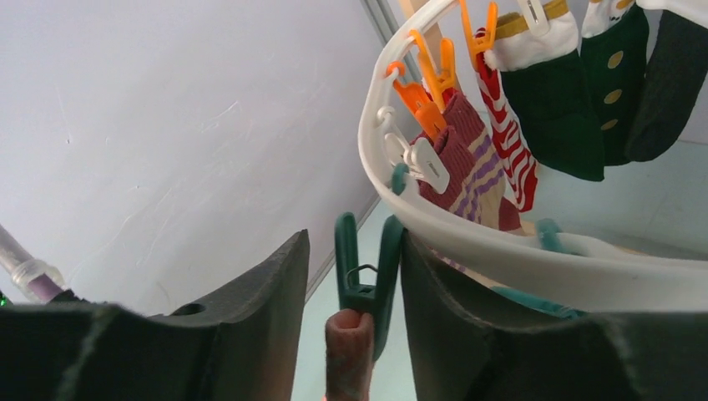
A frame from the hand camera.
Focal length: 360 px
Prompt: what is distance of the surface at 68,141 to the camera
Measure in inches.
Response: 17.3 in

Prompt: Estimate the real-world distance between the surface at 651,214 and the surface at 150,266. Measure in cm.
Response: 73.1 cm

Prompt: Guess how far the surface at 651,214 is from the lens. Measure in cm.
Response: 49.2 cm

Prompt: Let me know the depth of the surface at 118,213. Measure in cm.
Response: 49.6 cm

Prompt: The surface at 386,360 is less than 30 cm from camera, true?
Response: no

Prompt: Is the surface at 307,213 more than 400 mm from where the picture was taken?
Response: yes

